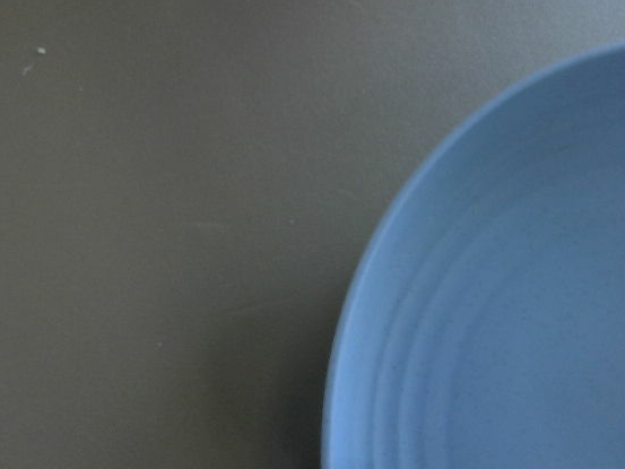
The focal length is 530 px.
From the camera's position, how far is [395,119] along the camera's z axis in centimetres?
18.0

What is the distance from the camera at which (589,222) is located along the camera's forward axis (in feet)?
0.572

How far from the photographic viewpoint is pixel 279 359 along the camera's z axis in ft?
0.528

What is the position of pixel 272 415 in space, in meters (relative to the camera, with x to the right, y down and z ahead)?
(-0.012, 0.054, 0.158)

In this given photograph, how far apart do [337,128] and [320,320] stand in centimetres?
6.3

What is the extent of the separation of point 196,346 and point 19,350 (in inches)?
1.91

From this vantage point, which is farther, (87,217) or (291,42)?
(291,42)

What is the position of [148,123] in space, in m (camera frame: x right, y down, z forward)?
(-0.051, -0.035, 0.163)

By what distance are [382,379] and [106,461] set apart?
0.271ft

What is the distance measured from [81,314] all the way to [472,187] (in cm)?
12.5

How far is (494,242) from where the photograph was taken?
17.1 cm

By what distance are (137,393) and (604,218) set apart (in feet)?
0.516

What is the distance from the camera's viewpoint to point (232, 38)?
0.566 feet

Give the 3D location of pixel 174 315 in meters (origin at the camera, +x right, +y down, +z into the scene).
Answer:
(-0.041, 0.024, 0.157)

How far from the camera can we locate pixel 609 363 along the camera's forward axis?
0.559 feet

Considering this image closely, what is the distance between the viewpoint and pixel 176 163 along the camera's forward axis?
0.536 ft

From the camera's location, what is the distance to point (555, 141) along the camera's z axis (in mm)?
171

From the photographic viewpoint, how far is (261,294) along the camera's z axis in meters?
0.163

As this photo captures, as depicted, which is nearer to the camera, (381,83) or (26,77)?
(26,77)

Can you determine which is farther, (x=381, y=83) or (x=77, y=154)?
(x=381, y=83)

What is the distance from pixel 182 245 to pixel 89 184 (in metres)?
0.033
